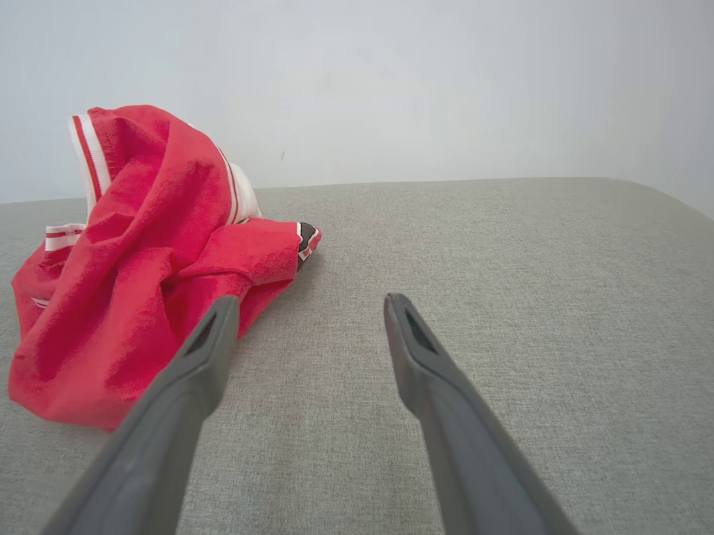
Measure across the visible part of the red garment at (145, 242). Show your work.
Physical span: about 17.5 cm
Edge pixels: (14, 399), (221, 153)
Apparent span = sqrt((221 - 14)^2 + (399 - 153)^2) = 322 px
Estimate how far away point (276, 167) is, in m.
0.626
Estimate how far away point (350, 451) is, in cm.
17.8
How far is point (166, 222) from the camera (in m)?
0.197
